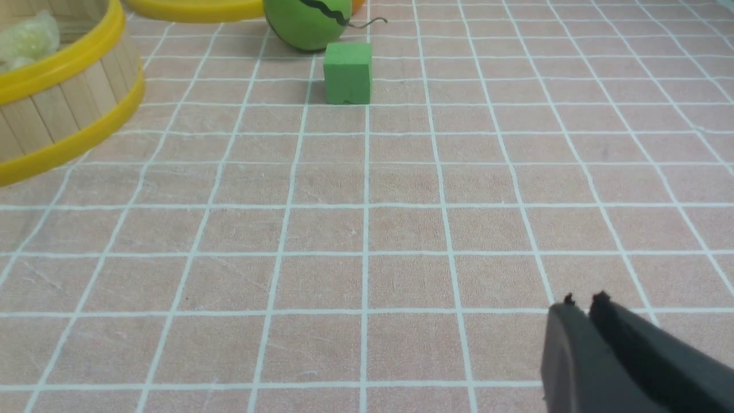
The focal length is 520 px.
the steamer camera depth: 33.5 centimeters
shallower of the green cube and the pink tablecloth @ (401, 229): the pink tablecloth
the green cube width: 3.5 centimeters
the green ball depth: 43.0 centimeters
